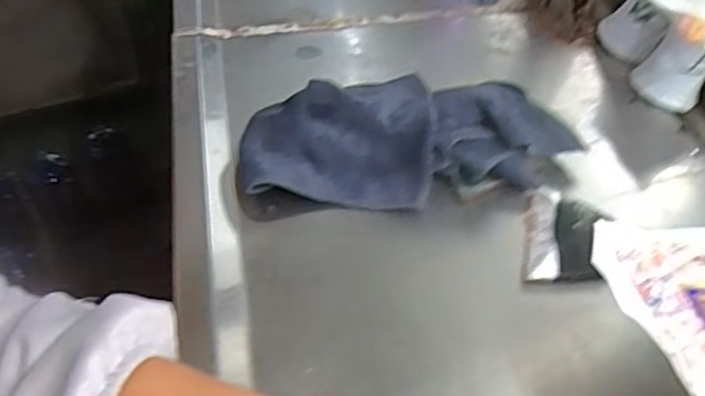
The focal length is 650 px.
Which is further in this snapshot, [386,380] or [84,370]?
[386,380]

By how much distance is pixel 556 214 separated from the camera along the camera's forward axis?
0.472 meters

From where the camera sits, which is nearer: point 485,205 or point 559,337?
point 559,337

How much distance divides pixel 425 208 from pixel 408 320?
0.094m

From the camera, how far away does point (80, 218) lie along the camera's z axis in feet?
3.806

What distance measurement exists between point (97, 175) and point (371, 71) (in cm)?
69.9

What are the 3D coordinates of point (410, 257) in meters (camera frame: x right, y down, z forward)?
(0.041, 0.042, 0.457)

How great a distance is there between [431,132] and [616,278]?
0.637ft

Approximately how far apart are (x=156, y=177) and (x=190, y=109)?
0.598 meters

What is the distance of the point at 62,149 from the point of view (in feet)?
4.066

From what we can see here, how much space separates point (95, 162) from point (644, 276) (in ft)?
3.398

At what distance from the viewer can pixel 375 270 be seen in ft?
1.482

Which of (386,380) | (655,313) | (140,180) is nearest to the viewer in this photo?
(655,313)

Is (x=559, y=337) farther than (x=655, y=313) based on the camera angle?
Yes

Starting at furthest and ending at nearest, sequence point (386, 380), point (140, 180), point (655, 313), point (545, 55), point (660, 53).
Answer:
point (140, 180) → point (545, 55) → point (660, 53) → point (386, 380) → point (655, 313)

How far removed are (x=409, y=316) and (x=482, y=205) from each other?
0.114 meters

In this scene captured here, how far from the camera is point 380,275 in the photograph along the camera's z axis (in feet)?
1.467

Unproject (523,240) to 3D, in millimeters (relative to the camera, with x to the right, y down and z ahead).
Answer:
(120, 30, 460)

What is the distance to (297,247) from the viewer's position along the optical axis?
0.473m

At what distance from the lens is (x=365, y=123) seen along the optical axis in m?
0.492

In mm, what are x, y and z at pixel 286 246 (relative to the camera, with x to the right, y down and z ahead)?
(-48, 35, 474)

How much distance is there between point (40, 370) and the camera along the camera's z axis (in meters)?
0.283

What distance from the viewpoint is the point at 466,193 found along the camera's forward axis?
19.49 inches
